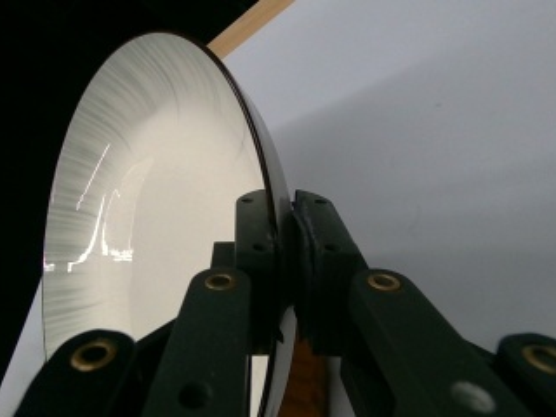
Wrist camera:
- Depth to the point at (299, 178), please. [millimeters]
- 248mm
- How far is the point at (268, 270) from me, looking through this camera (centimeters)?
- 7cm
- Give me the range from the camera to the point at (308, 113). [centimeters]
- 27cm
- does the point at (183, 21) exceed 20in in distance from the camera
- Yes
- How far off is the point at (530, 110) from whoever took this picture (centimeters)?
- 16cm
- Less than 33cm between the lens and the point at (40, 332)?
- No
